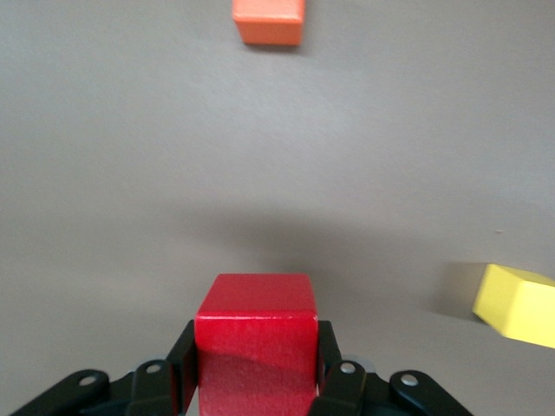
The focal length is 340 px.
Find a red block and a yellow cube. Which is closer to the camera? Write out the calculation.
Red block: at (256, 338), depth ≈ 13.5 cm
Yellow cube: at (516, 305), depth ≈ 26.4 cm
Depths: 13.5 < 26.4
Answer: red block
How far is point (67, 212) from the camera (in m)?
0.31
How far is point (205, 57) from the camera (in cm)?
28.6
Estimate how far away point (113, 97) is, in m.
0.29
